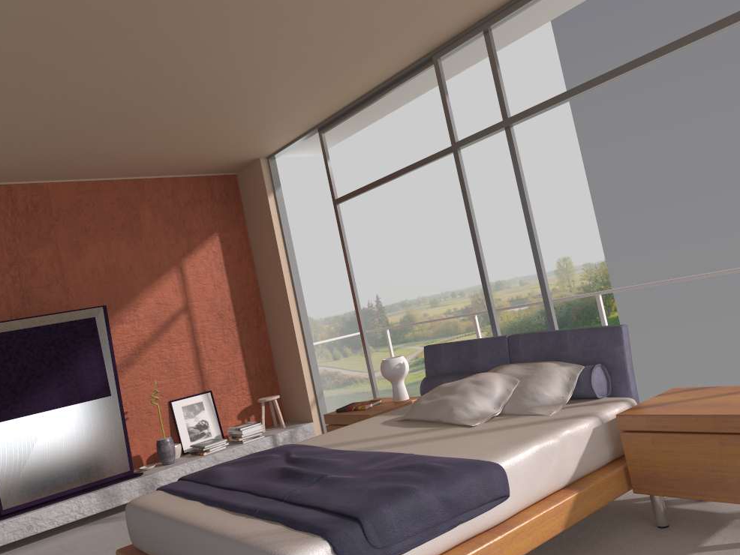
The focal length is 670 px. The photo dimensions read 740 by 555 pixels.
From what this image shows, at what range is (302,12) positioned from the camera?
4.03m

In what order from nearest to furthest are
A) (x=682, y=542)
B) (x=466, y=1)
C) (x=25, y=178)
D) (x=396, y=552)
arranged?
(x=396, y=552), (x=682, y=542), (x=466, y=1), (x=25, y=178)

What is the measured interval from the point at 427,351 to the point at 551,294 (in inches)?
777

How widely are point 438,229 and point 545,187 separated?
412 cm

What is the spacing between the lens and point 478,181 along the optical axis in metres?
24.0

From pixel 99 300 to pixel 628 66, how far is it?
5114 millimetres

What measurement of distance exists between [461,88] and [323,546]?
23.5 m

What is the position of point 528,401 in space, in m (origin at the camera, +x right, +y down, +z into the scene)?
(0.88, 0.69, 3.70)

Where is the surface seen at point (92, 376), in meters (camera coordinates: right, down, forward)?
(-2.47, 0.89, 5.94)

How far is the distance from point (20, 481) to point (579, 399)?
4468 mm

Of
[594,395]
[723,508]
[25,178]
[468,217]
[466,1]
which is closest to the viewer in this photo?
[723,508]

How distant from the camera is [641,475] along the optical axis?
3.19 meters

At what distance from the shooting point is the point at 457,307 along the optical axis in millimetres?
23879

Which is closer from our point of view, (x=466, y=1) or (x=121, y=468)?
(x=466, y=1)

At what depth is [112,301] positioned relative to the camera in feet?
21.6

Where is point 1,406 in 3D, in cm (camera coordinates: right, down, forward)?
(-304, 107, 547)

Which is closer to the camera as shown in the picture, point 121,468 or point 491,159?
point 121,468

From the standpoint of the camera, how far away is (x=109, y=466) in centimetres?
585

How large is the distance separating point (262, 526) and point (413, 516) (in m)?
0.60

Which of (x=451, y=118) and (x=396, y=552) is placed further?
(x=451, y=118)

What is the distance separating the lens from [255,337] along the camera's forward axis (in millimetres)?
7431

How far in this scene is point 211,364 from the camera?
707 centimetres

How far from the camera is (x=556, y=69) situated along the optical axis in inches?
949
